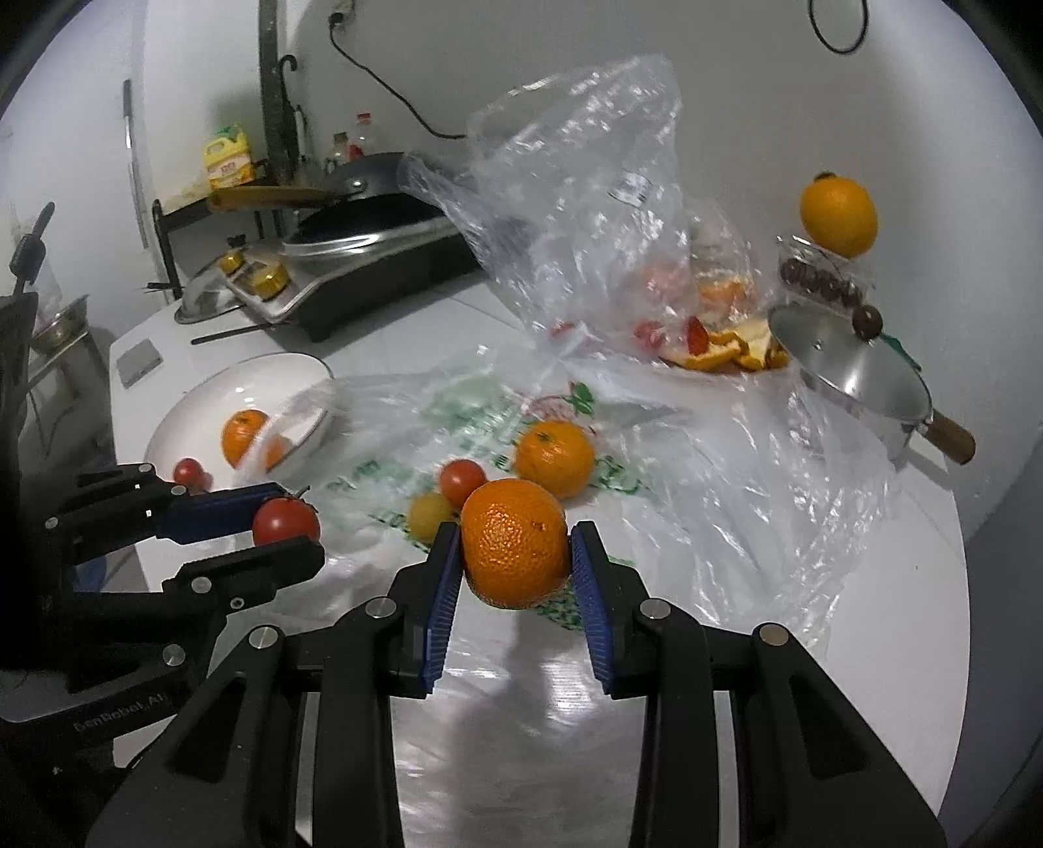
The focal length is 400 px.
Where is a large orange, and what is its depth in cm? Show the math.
Location: (512, 522)
Endpoints: (508, 478), (521, 608)
Span in the image = √((521 - 508)² + (608 - 478)²) = 131 px
Real span ≈ 3.9 cm
Depth = focal length · real span / span in the image = 400 · 3.9 / 131 = 11.9 cm
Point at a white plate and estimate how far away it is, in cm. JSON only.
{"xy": [262, 384], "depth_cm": 30.6}
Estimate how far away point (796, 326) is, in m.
0.26
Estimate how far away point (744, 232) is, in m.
0.44
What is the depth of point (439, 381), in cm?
27.0
